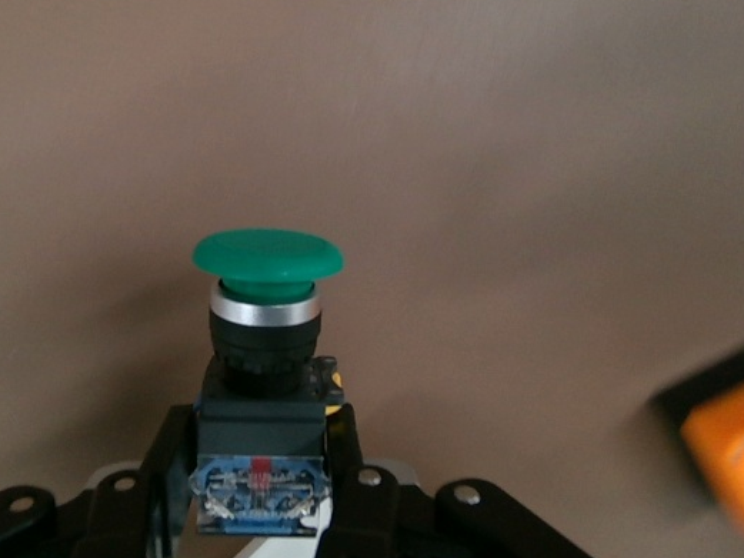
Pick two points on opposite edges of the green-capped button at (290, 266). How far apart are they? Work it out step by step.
Real span ≈ 3.6 cm
Edges: (197, 266), (342, 266)
Span in pixels = 342 - 197 = 145 px
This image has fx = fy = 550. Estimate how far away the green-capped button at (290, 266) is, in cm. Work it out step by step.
Depth = focal length × real span / span in pixels = 550 × 3.6 / 145 = 13.7 cm
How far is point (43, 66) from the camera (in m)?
0.315
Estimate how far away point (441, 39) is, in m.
0.312
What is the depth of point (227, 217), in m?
0.326
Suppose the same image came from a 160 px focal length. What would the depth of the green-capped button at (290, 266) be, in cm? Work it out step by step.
Depth = focal length × real span / span in pixels = 160 × 3.6 / 145 = 4.0 cm
